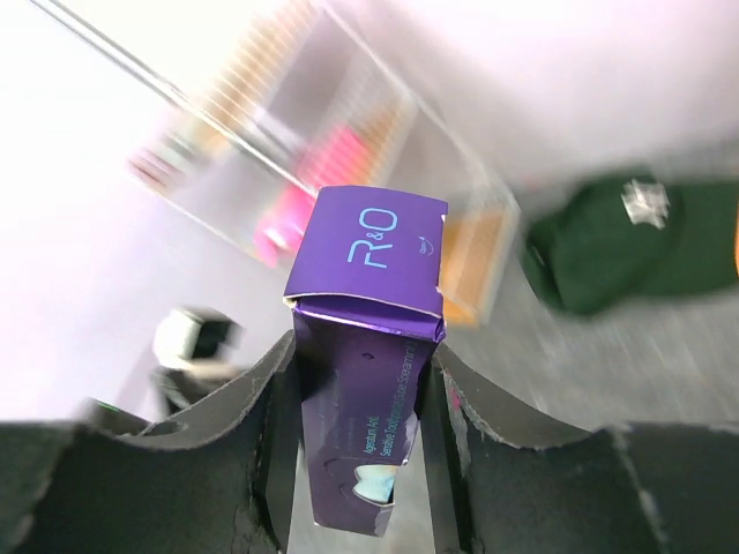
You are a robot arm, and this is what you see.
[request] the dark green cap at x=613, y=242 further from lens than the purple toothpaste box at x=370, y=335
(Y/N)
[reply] Y
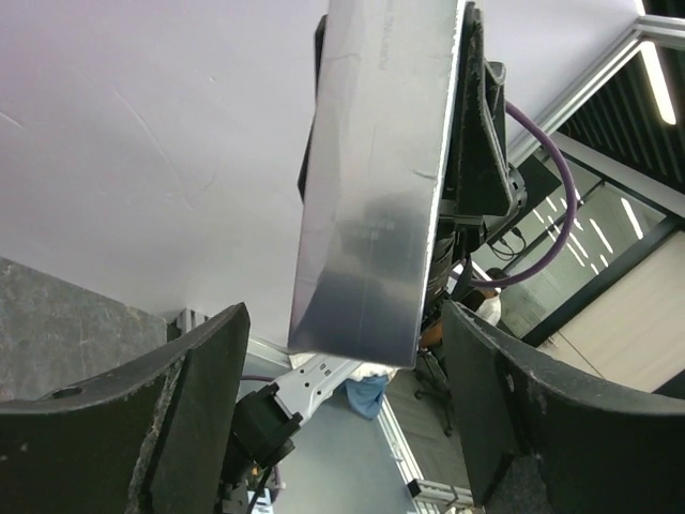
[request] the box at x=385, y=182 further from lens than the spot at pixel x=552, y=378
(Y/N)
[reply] Y
